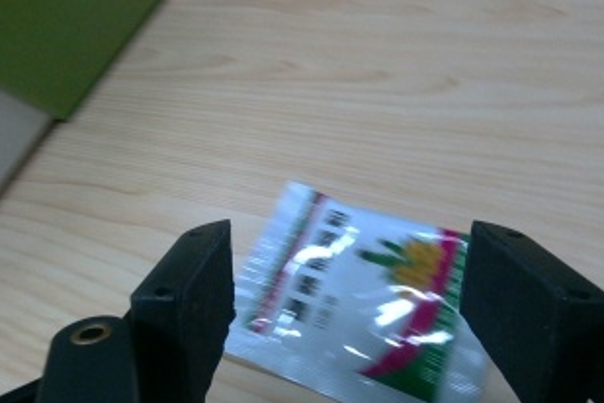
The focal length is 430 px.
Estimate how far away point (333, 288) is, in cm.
15.0
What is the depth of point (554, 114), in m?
0.181
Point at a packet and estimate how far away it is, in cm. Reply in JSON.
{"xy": [350, 325], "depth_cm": 14.2}
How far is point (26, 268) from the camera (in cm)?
17.3
